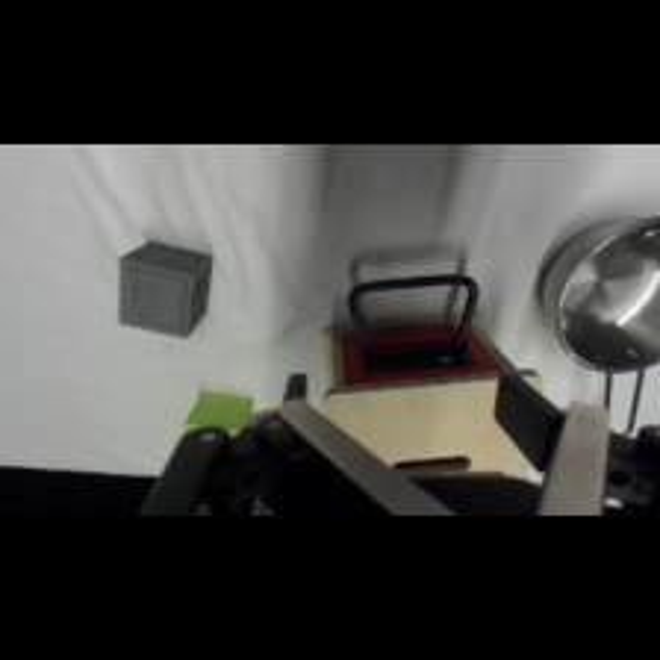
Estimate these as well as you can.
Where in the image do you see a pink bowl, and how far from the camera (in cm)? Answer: This image doesn't seem to have a pink bowl in it.
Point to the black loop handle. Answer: <411, 307>
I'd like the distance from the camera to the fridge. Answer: This image doesn't seem to have a fridge in it.
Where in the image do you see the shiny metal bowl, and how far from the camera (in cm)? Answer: <611, 296>, 33.6 cm
